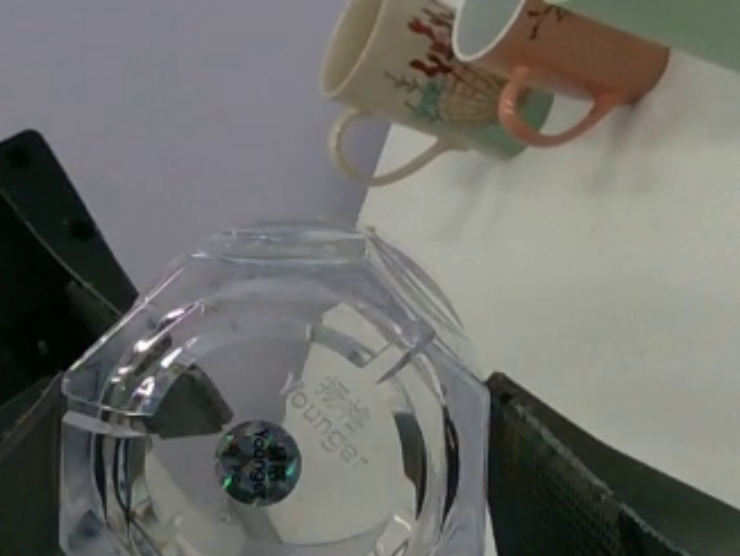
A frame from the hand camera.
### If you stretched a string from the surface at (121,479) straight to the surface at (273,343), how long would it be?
2.9 cm

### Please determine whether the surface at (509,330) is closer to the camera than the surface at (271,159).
Yep

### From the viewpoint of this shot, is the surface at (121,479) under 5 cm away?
Nope

